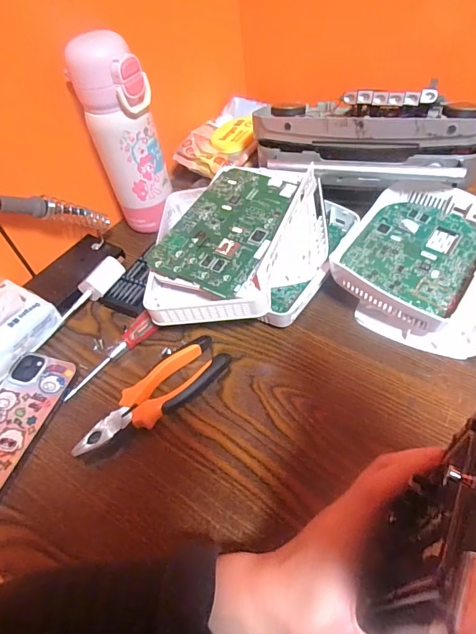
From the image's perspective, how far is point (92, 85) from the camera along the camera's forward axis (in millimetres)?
395

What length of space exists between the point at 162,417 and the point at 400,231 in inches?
12.51

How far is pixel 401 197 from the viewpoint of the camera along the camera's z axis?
1.508 ft

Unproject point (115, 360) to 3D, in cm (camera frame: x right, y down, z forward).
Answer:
(-12.8, 4.6, 41.2)

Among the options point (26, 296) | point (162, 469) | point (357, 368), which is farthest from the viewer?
point (26, 296)

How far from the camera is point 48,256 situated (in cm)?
49.5

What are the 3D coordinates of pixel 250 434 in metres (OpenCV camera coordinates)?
(0.011, 0.104, 0.348)

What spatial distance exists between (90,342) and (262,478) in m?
0.238

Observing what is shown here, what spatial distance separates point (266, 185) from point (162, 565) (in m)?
0.367

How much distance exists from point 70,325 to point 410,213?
410 mm

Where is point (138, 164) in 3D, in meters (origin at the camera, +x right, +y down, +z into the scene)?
(-0.115, -0.176, 0.456)

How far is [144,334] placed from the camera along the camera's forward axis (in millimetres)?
418

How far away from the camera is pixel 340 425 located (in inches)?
13.58

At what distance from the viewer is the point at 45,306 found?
423mm

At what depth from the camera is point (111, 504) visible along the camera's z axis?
32.8 cm

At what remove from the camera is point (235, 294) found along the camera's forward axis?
1.182 ft

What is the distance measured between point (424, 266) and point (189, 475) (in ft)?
0.991

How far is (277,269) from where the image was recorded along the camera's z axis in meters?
0.431

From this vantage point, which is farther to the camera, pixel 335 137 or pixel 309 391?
pixel 335 137

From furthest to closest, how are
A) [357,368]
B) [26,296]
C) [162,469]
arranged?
[26,296] → [357,368] → [162,469]

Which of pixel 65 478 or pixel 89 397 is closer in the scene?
pixel 65 478

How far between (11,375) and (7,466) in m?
0.098
